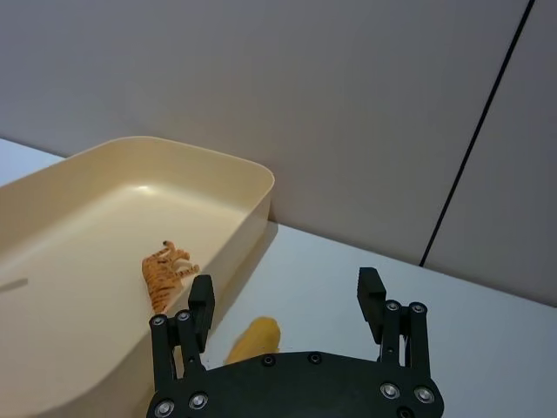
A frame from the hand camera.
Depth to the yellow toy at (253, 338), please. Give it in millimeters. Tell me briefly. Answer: 276 millimetres.
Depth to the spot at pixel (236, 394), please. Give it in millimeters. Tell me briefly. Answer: 102 millimetres or so.
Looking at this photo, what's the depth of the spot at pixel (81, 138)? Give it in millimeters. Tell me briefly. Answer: Depth: 563 millimetres.
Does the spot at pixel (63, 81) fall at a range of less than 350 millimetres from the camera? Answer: nope
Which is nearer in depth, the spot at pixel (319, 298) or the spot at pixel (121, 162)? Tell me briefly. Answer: The closer one is the spot at pixel (319, 298).
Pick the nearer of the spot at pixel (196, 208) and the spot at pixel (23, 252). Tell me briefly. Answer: The spot at pixel (23, 252).
